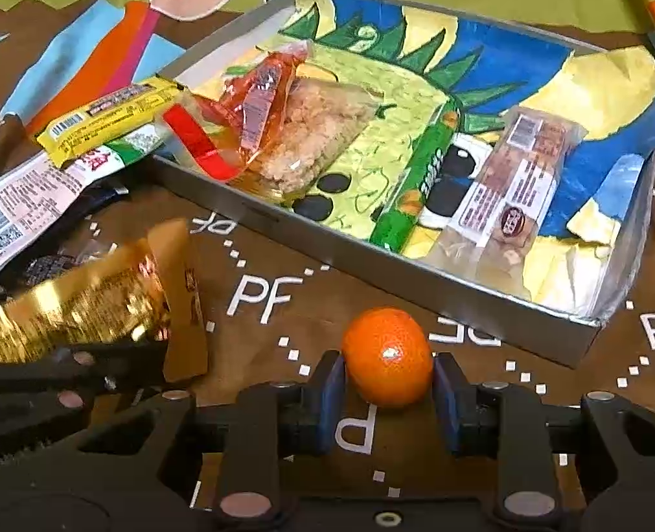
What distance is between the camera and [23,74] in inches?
13.67

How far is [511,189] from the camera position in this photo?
0.219 meters

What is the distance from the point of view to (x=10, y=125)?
1.008 ft

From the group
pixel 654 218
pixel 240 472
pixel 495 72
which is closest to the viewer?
pixel 240 472

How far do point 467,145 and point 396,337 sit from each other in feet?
0.641

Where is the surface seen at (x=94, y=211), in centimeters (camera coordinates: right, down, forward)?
(-14.4, -3.2, 27.2)

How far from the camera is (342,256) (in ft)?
0.747

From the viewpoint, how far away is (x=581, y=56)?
1.015ft

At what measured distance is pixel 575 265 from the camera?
0.212 m

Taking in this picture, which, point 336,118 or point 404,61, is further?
point 404,61

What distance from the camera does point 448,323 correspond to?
214 mm

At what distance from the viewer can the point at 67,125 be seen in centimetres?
28.7

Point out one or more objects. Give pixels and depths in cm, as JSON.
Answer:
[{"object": "green stick pack", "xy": [416, 185], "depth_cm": 25.1}, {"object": "nut bar", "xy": [519, 177], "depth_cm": 22.4}, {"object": "orange-wrapped snack", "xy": [252, 105], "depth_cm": 27.9}, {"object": "small orange mandarin", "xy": [388, 358], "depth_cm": 13.8}, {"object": "grey tray", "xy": [383, 278], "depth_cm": 22.0}, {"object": "rice cake", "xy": [312, 139], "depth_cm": 28.8}]

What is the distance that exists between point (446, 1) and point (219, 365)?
40.1 centimetres

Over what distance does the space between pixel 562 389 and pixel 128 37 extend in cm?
46.2

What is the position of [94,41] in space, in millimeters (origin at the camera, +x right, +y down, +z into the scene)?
(-239, -217, 405)

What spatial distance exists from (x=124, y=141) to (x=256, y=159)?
97mm
